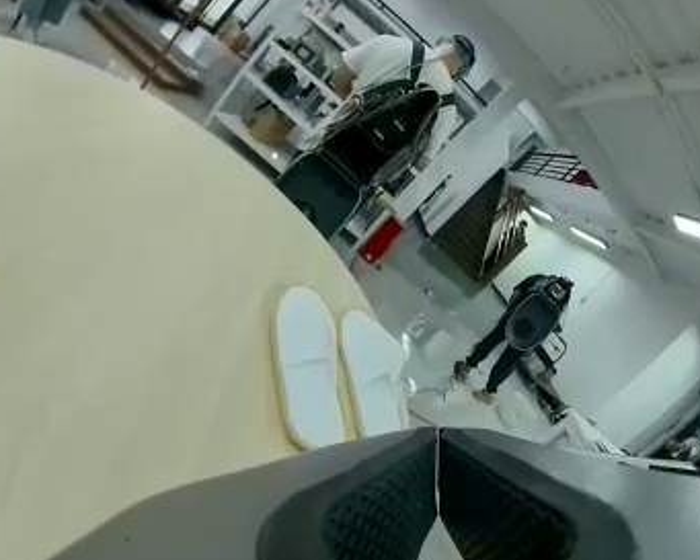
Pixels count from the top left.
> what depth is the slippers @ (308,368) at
about 37.7 cm
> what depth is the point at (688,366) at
about 272.0 cm
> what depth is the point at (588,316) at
about 429.0 cm
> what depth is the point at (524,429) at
about 257.7 cm
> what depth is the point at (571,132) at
about 282.5 cm
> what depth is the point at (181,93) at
about 305.0 cm
